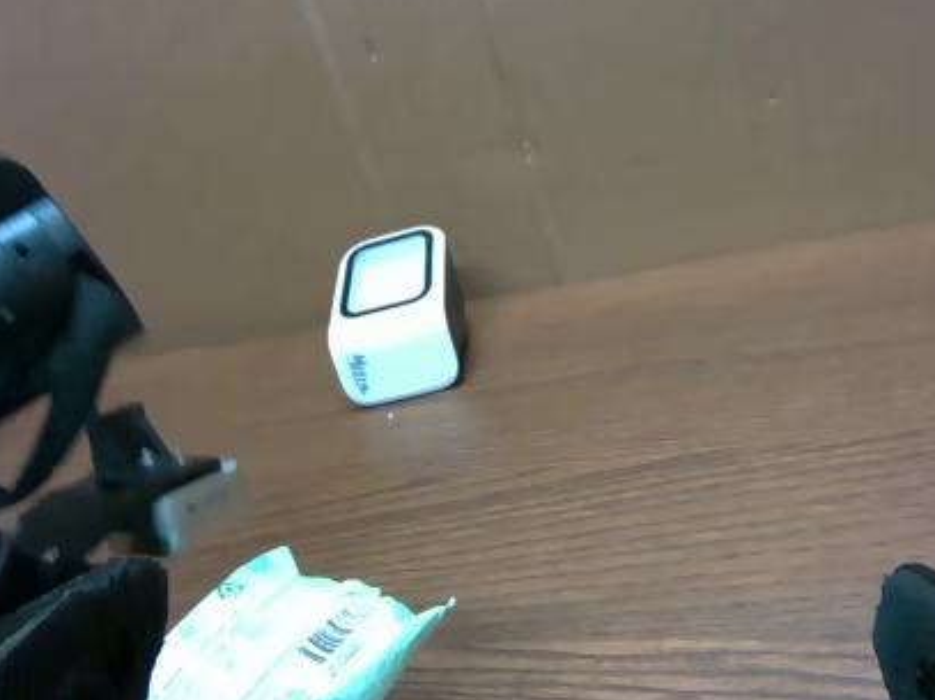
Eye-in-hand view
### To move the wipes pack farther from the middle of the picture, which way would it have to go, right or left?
Left.

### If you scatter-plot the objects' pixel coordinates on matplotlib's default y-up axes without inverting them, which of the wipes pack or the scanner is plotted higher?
The wipes pack.

